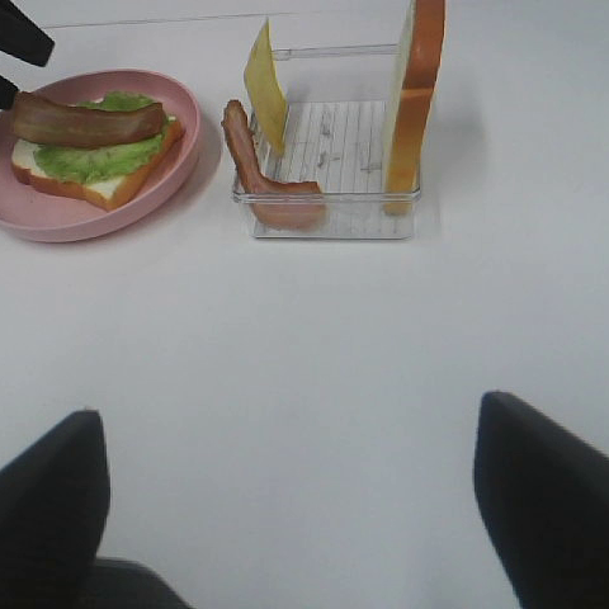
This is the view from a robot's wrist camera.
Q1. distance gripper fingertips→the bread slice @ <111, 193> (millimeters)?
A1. 424 mm

